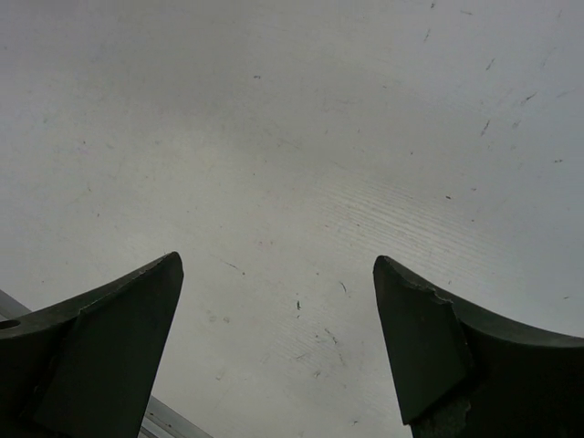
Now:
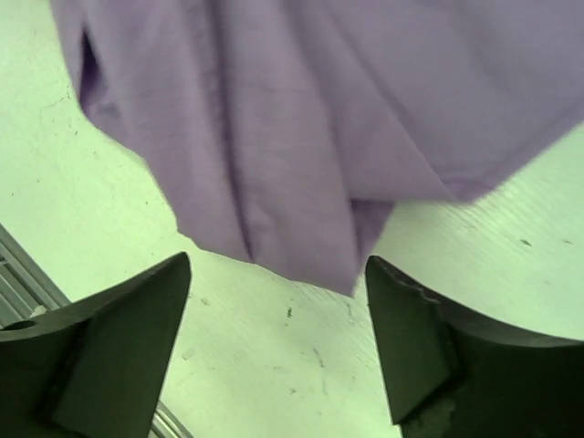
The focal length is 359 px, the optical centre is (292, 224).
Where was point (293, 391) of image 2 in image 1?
[318, 373]
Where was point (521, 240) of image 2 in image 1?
[445, 196]
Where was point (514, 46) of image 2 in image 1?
[395, 81]
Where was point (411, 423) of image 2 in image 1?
on the gripper
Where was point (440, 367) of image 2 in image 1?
on the gripper
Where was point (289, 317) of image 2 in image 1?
[299, 308]
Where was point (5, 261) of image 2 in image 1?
hidden
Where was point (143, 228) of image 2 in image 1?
hidden
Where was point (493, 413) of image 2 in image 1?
on the gripper
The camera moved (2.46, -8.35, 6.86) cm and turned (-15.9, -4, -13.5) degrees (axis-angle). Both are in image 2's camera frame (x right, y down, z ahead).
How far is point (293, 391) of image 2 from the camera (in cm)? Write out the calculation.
Same point in image 1: (318, 373)
Lens distortion: small
With the camera's turn undone = (318, 373) rotated by (15.9, 4, 13.5) degrees = (319, 272)
Disparity in y = 272 − 391 = -119 px
Pixels from centre = 272 − 224 = 48 px
Depth = (focal length × move down − pixels from centre × move ahead) / disparity = (359 × (-8.35) − 48 × 6.86) / (-119) = (-2997.65 − 329.28) / (-119) = -3326.93 / (-119) = 28.0 cm
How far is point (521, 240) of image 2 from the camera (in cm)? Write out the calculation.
Same point in image 1: (445, 196)
Lens distortion: small
With the camera's turn undone = (445, 196) rotated by (15.9, 4, 13.5) degrees = (499, 133)
Disparity in y = 133 − 240 = -107 px
Pixels from centre = 133 − 224 = -91 px
Depth = (focal length × move down − pixels from centre × move ahead) / disparity = (359 × (-8.35) − (-91) × 6.86) / (-107) = (-2997.65 − (-624.26)) / (-107) = -2373.39 / (-107) = 22.2 cm
